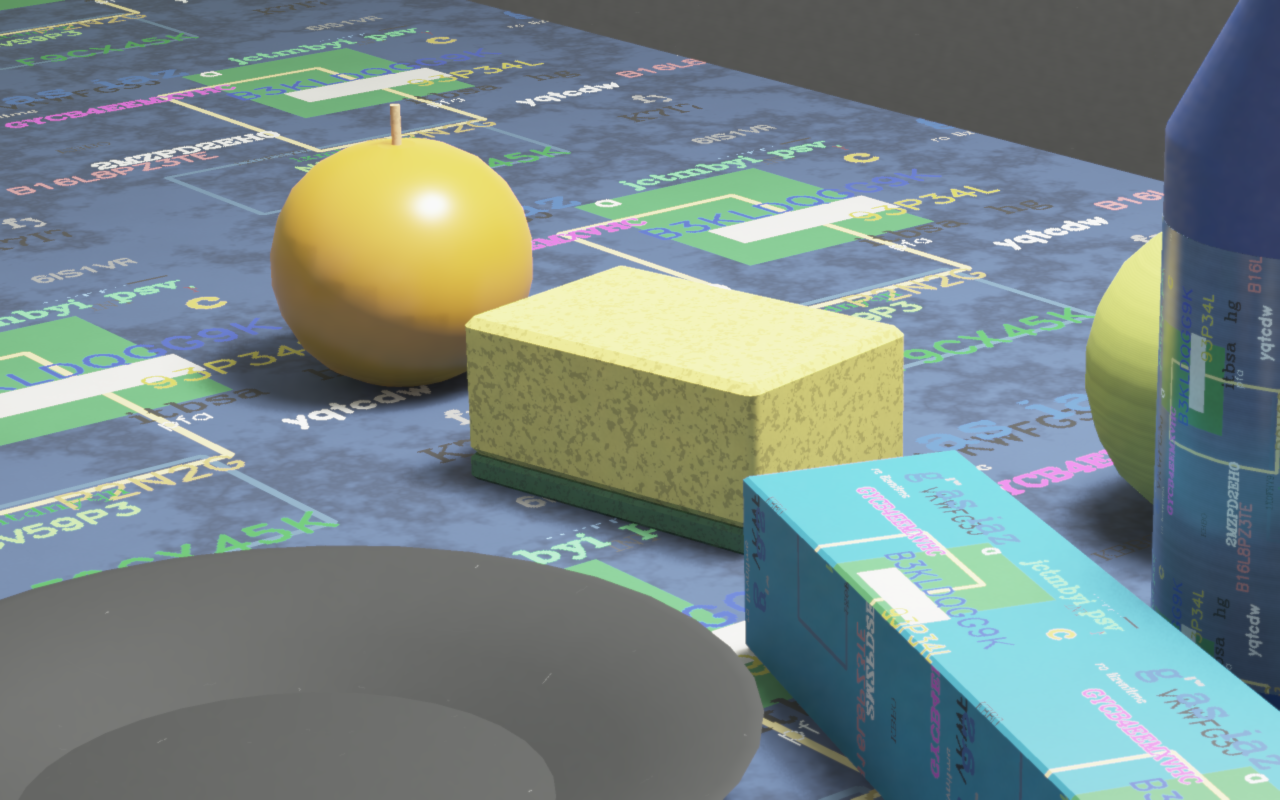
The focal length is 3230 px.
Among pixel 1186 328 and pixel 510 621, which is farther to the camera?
pixel 510 621

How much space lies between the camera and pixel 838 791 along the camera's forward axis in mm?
595

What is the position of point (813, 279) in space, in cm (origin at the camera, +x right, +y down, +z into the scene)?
(4.9, -3.4, 90.9)

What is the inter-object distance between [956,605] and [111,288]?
40.0 centimetres

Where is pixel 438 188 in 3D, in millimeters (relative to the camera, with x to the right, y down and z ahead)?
(-50, -52, 798)

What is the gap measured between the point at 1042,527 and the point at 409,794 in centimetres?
13.1

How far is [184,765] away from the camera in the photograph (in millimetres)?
603

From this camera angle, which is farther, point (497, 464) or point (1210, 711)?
point (497, 464)

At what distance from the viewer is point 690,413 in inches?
27.85

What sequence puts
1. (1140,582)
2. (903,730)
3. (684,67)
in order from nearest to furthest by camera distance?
(903,730) → (1140,582) → (684,67)

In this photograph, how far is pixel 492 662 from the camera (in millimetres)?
632

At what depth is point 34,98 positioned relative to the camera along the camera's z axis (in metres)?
1.144

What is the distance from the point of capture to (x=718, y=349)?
0.720 m

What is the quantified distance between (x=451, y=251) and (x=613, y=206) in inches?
7.85

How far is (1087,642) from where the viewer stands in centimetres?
56.4

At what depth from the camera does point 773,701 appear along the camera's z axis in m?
0.634

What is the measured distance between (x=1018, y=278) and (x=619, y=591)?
29.9 centimetres
